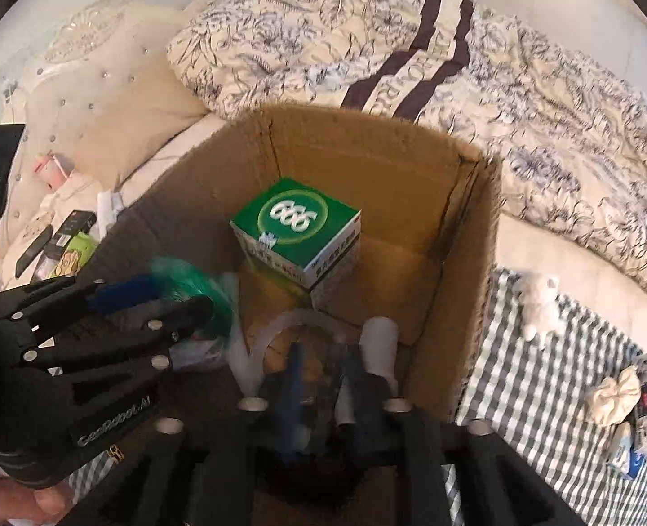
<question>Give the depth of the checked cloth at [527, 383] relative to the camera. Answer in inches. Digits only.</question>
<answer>7.8</answer>
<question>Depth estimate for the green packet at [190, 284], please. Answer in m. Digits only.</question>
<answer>0.153</answer>
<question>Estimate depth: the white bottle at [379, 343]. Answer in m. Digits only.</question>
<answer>0.211</answer>
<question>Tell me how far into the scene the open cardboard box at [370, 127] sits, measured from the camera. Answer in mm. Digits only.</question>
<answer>202</answer>
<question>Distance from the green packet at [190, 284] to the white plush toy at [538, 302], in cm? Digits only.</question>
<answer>30.0</answer>
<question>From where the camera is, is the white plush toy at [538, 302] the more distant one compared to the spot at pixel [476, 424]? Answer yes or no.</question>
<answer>Yes.</answer>
